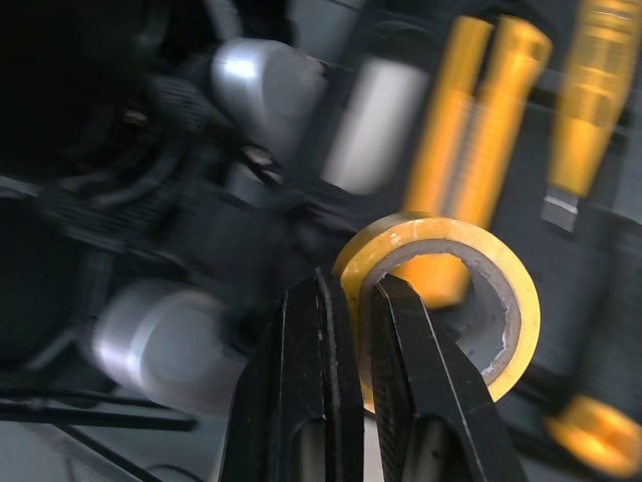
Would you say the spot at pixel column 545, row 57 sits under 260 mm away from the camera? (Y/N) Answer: Y.
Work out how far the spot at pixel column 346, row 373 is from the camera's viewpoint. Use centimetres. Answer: 6.2 cm.
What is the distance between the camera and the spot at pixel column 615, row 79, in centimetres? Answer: 15.2 cm.
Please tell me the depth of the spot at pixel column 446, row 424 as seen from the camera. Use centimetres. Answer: 5.8 cm.
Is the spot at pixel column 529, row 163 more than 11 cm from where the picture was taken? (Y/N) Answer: Y.
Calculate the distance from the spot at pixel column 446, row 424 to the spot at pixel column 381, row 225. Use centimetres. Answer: 4.8 cm.
